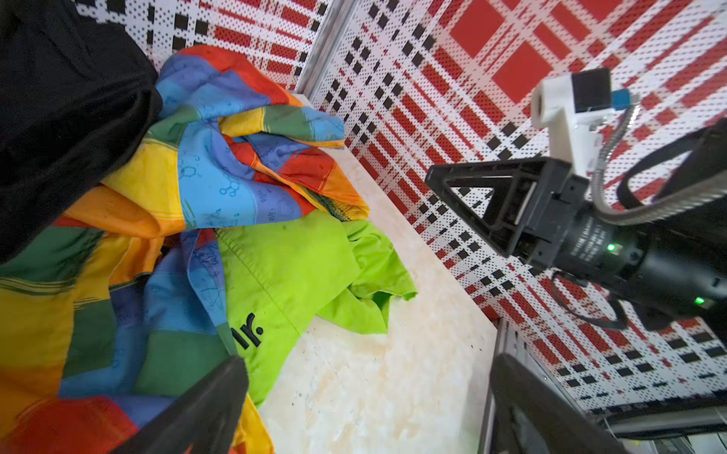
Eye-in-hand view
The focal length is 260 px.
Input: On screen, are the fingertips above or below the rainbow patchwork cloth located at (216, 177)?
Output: Below
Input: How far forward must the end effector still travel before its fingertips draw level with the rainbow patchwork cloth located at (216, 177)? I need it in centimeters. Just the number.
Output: 15.6
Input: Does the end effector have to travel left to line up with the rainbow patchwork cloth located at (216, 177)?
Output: Yep
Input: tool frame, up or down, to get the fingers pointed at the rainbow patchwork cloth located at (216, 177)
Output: up
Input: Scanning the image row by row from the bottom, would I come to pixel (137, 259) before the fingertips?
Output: Nope
